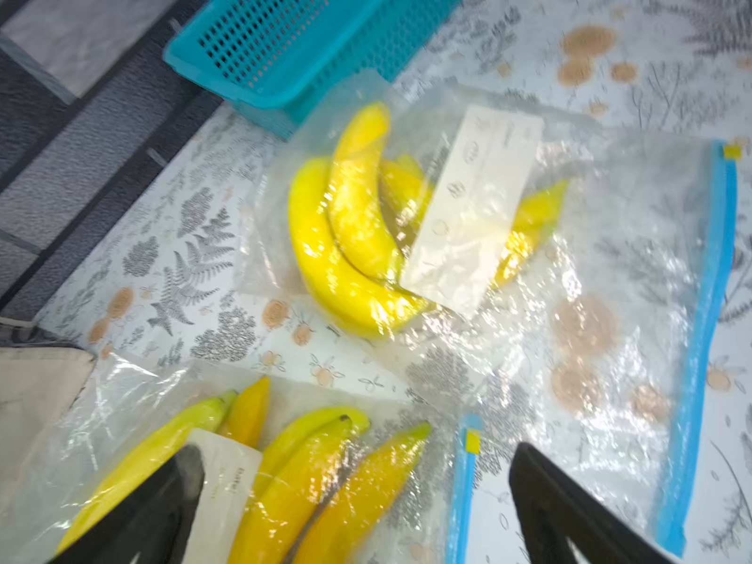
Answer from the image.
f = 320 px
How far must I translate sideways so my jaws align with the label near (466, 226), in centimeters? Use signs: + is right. 7.5
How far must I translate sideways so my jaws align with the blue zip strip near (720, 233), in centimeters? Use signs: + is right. 25.4
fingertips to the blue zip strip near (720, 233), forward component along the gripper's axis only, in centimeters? 14.5
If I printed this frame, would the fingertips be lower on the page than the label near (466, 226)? yes
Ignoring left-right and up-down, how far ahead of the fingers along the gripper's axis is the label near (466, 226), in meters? 0.135
